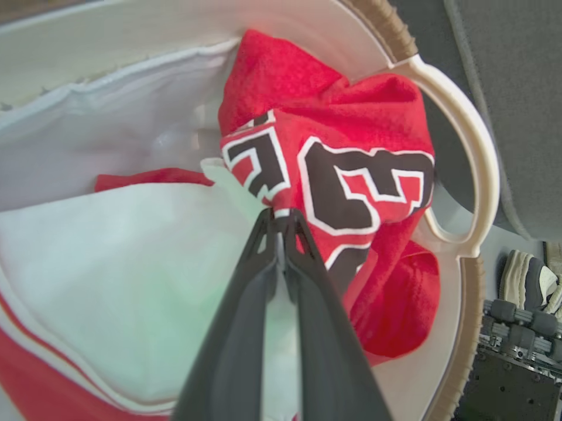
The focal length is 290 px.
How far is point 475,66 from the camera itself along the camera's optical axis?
0.232 meters

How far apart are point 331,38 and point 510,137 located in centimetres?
21.3

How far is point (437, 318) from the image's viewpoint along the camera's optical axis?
0.182m

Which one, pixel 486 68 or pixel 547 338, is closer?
pixel 486 68

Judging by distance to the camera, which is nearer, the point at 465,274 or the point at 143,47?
the point at 143,47

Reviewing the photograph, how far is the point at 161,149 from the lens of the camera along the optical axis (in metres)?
0.164

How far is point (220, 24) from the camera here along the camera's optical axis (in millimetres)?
110

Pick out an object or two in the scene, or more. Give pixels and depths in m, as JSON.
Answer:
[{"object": "liner", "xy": [132, 117], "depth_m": 0.128}, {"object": "clothing", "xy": [343, 117], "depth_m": 0.125}, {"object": "basket", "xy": [474, 152], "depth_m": 0.135}]

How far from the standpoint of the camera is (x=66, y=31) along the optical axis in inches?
2.91

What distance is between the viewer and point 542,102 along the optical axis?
21.4 centimetres

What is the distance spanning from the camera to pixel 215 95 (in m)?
0.149

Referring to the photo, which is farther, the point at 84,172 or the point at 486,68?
the point at 486,68

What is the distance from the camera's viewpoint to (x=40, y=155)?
108 mm

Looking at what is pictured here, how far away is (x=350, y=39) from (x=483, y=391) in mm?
343

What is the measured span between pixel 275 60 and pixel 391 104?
0.180ft

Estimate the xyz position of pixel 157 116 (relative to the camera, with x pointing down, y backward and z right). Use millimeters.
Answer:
(-48, -140, -62)

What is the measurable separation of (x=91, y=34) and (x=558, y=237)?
1.322 ft

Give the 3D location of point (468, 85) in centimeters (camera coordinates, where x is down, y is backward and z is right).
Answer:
(-10.9, -24.5, 16.3)
